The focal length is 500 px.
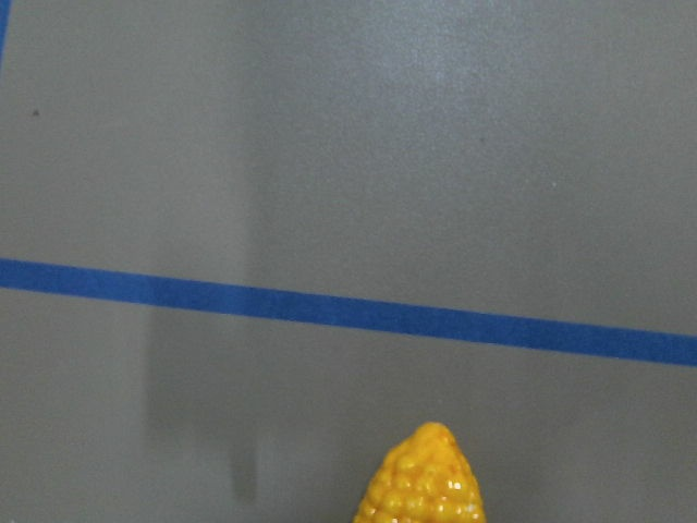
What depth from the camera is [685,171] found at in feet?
0.55

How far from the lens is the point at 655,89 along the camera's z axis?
16.8 cm

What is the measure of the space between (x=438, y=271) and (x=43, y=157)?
0.14m

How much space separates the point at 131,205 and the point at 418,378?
115 mm

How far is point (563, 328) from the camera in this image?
166mm

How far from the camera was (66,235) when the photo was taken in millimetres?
174

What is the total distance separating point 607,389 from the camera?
0.17m

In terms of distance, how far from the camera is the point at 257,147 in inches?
6.80

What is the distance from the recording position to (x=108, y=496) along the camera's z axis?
0.17 metres

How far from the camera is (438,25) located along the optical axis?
0.563 feet

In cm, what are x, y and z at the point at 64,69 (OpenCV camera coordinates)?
(-10.0, -6.7, 17.6)

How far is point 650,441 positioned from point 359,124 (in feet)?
0.47

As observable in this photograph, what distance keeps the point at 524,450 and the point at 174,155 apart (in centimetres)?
15.4

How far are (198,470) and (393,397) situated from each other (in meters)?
0.07

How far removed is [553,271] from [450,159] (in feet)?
0.17

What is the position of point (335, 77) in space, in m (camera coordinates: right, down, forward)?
(-0.004, -0.062, 0.172)

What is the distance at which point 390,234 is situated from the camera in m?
0.17

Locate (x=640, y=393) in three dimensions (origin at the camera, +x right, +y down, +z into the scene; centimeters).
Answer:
(9.6, 4.4, 16.5)
